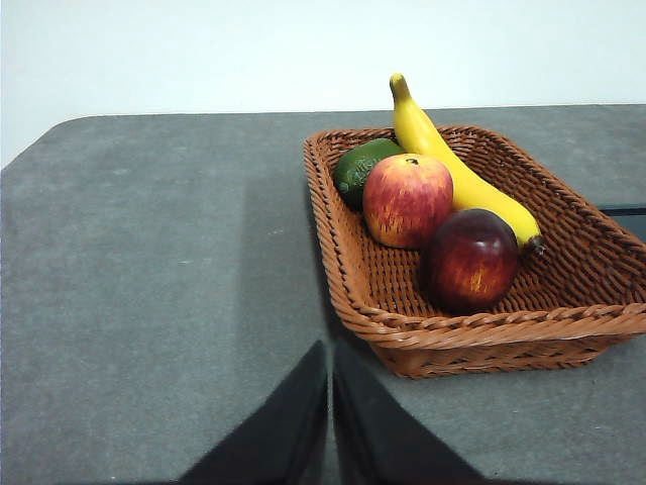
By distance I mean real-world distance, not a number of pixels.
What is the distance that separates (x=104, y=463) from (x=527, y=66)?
0.77m

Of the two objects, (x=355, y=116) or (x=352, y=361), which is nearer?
(x=352, y=361)

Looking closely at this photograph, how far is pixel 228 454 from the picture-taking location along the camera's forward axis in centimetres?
7.3

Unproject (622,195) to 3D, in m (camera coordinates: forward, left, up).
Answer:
(0.486, -0.308, 0.050)

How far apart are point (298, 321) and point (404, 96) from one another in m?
0.23

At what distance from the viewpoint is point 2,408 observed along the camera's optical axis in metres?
0.25

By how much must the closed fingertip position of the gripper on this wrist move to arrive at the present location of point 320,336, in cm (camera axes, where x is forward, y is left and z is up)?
(17.5, 0.8, -3.2)

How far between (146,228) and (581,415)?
1.171 feet

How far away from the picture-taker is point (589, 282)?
300 mm

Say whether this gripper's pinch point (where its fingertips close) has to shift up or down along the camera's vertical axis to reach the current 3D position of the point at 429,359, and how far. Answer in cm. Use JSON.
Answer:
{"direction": "down", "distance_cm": 3.3}

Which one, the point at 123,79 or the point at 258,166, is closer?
the point at 258,166

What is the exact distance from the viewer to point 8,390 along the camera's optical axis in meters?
0.26

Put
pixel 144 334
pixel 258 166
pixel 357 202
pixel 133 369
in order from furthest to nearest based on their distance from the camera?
pixel 258 166 → pixel 357 202 → pixel 144 334 → pixel 133 369

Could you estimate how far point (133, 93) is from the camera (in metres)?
0.68

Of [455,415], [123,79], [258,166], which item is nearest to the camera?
[455,415]

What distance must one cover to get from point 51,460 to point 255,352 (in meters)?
0.12

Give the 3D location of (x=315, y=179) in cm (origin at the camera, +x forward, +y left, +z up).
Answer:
(35.9, 1.2, 5.0)

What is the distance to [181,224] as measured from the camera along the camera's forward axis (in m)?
0.42

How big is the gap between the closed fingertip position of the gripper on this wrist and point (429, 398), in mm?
157

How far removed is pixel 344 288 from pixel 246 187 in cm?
27.9

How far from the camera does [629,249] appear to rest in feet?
0.93

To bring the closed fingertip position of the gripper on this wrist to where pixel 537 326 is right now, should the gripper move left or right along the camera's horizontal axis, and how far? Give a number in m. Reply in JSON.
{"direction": "right", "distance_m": 0.098}

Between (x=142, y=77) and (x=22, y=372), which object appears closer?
(x=22, y=372)

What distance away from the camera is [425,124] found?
418mm

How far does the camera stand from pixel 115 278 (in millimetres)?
348

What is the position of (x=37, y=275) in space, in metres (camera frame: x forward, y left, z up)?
(0.348, 0.221, -0.024)

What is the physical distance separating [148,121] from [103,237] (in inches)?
12.75
